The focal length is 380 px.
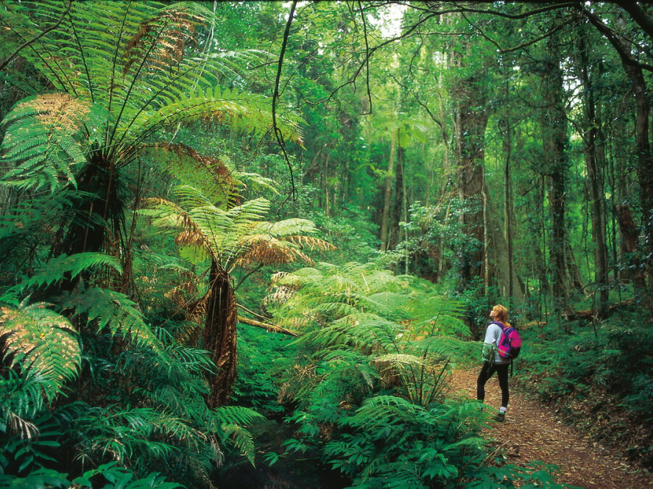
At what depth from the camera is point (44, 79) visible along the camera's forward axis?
11.7 ft

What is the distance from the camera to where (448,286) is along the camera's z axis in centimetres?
906

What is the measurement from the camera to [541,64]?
649 cm

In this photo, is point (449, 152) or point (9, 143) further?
point (449, 152)

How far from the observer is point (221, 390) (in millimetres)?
3361

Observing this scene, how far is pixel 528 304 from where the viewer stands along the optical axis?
24.5ft

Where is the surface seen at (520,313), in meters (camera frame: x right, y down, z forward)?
(3.74, 1.34, 7.43)

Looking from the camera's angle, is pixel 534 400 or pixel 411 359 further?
pixel 534 400

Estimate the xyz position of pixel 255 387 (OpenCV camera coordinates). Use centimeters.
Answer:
(-83, 167, 436)

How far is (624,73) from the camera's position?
4.82 m

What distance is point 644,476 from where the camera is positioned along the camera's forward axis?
328 cm

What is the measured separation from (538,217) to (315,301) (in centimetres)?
552

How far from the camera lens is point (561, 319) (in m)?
6.73

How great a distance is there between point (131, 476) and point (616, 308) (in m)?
6.20

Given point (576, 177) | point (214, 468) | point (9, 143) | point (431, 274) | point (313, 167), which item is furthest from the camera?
point (431, 274)

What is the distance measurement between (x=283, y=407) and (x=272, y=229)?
2076mm

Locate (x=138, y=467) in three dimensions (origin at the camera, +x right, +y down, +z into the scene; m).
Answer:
(-1.06, 1.25, 2.09)

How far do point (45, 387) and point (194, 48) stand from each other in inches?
214

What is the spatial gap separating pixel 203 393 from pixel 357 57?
11.7ft

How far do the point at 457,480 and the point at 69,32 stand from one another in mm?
3906

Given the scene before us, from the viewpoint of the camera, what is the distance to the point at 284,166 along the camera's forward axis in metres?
8.74

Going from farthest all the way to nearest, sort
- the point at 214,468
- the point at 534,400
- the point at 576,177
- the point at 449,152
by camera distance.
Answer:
the point at 449,152 → the point at 576,177 → the point at 534,400 → the point at 214,468

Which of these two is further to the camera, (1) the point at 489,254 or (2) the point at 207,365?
(1) the point at 489,254
